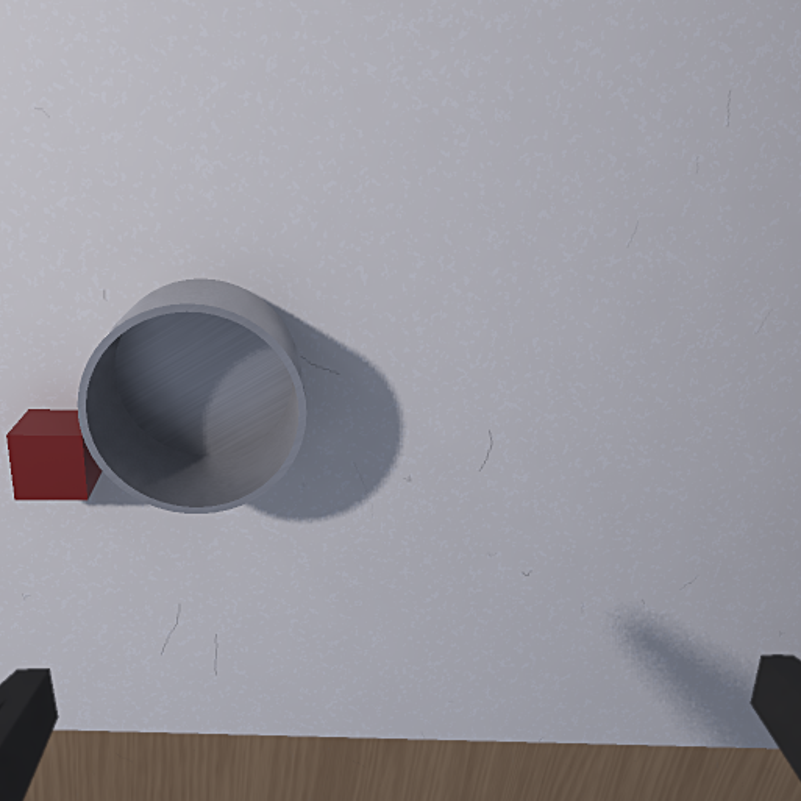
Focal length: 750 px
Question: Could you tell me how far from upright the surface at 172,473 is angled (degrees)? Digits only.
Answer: 1

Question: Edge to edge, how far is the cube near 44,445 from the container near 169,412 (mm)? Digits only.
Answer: 8

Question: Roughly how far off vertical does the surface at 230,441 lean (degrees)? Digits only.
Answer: 90

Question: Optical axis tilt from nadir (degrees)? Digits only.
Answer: 22

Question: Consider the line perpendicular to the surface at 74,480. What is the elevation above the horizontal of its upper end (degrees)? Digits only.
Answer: 90

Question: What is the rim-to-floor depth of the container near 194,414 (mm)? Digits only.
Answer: 43

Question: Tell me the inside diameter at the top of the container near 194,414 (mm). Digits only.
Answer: 71

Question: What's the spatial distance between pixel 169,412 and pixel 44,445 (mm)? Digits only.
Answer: 48

